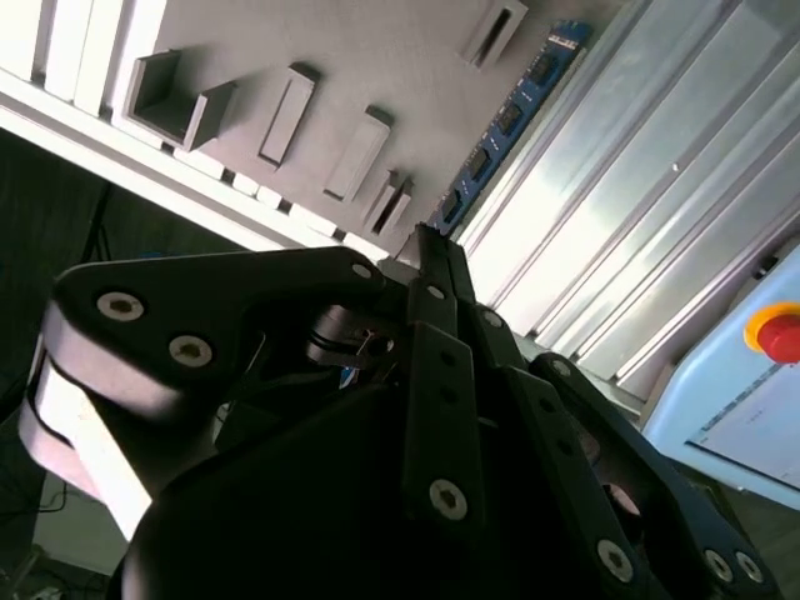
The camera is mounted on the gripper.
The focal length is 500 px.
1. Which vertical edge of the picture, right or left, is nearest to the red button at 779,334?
right
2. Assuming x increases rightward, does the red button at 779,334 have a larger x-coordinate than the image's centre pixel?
yes
